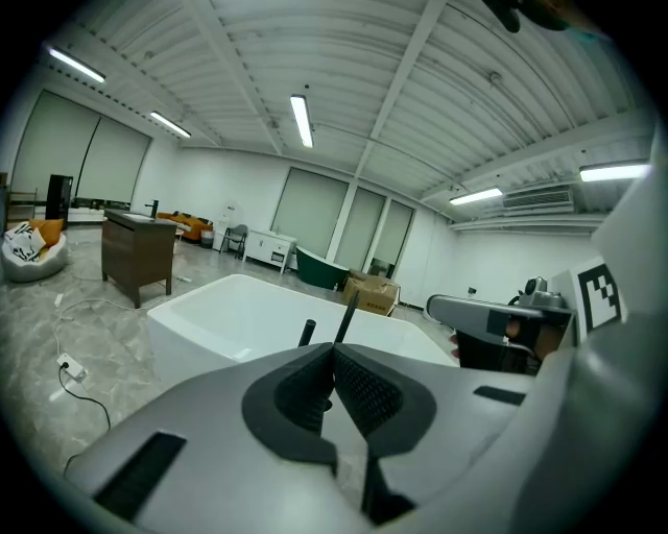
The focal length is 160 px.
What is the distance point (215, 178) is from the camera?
3.397 m

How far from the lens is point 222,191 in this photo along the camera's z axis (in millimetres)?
3476

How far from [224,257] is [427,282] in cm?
508.7

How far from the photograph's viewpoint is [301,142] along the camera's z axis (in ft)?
9.279

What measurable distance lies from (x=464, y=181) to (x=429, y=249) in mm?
2073

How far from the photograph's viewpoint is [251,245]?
3.212m

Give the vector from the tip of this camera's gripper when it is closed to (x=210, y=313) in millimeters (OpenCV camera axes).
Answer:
(-647, 187, 570)

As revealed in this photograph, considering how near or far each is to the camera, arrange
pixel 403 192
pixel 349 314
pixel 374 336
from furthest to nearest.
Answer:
pixel 403 192, pixel 374 336, pixel 349 314

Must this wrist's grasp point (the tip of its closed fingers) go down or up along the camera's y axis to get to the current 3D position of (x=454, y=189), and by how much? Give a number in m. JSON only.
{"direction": "up", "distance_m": 1.420}

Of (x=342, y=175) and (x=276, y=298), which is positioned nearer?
(x=276, y=298)

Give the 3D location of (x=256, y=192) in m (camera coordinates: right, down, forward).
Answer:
(-1.957, -1.907, 3.550)

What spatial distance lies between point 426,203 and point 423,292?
2.333 meters

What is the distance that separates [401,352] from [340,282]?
2.267 m

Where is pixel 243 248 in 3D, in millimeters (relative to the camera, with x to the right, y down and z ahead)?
(-2145, -446, 3463)

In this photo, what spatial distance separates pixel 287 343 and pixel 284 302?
1.007 ft

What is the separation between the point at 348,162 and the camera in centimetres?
323.1

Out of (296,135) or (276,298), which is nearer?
(276,298)

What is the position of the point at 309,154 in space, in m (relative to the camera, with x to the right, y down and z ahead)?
(-0.563, -2.653, 3.227)

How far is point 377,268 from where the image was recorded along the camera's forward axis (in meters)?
3.978

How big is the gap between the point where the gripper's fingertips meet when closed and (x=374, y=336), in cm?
115.9

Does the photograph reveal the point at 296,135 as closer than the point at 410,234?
Yes

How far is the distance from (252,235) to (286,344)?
9.415 ft

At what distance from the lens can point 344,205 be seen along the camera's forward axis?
3693 mm

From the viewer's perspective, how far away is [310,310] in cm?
103.3

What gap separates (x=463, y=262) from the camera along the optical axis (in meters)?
3.315

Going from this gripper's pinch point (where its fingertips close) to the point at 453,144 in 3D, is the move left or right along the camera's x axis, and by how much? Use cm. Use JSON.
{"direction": "right", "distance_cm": 168.2}

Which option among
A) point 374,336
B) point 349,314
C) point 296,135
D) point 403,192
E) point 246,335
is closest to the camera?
point 349,314
